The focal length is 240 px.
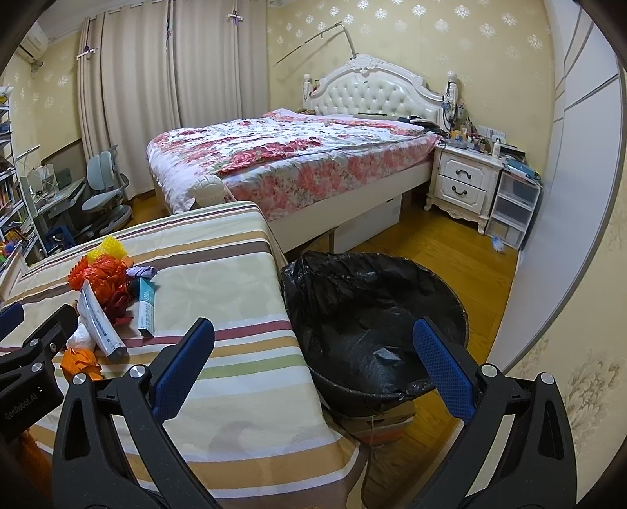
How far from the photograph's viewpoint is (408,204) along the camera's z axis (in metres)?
1.79

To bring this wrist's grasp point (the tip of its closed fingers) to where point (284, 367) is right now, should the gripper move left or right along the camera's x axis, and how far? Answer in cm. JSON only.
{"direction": "left", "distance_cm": 2.7}

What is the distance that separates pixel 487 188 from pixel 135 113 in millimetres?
3374

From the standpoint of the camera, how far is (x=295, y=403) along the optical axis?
165 millimetres

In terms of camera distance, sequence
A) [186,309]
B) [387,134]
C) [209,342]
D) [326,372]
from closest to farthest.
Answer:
[209,342] → [186,309] → [326,372] → [387,134]

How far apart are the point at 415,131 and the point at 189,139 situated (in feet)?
5.46

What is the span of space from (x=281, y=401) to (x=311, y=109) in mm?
3099

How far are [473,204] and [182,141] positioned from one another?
217.9 cm

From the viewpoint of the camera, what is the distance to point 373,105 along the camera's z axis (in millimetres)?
2021

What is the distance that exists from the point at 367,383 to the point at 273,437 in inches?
9.39

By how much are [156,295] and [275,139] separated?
3.100ft

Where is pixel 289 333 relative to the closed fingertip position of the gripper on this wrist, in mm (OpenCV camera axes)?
(-26, 41, 94)

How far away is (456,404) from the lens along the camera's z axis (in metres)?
0.06

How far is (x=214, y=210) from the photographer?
1.461 feet

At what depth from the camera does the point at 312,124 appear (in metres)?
1.65

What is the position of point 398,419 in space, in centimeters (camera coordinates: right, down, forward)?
(18.9, 37.6, 42.5)

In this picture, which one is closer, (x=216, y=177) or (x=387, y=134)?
(x=216, y=177)

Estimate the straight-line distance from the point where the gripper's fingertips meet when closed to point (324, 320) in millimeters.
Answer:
278

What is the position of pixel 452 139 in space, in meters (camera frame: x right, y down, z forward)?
(1.055, -0.867, 1.489)

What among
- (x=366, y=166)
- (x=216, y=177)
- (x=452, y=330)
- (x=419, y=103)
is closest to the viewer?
(x=452, y=330)

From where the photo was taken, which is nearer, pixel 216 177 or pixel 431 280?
pixel 431 280

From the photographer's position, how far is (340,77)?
6.976ft

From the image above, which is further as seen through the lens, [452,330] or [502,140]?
[502,140]

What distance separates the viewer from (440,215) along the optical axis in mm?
1723

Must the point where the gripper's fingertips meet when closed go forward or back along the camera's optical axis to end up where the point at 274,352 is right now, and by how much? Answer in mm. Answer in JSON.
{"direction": "forward", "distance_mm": 73}

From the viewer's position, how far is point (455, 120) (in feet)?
5.06

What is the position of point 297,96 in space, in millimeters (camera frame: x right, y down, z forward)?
(-232, -2092, 2751)
